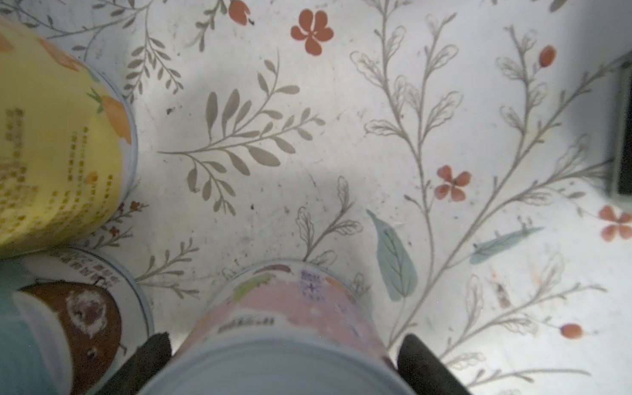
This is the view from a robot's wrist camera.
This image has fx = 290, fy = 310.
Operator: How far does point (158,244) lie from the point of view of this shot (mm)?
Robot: Depth: 114mm.
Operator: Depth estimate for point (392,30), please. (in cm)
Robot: Close to 11.6cm.
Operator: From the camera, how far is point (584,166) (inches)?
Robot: 4.8in, roughly.
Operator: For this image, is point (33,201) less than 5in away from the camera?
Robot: yep
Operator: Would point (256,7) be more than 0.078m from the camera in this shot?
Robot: yep
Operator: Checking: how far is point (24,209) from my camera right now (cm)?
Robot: Somewhere near 6.9cm.
